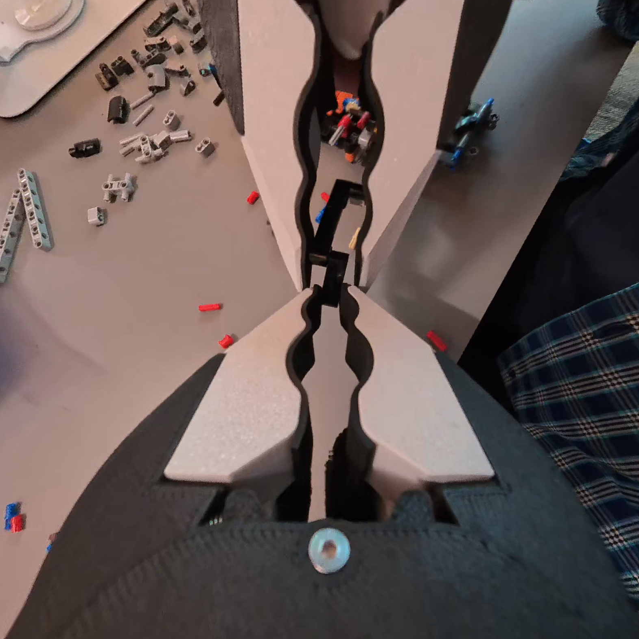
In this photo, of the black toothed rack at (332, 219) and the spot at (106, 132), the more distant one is the spot at (106, 132).
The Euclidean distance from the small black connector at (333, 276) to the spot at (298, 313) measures 32 millimetres.
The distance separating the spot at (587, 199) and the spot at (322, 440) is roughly 258 millimetres.
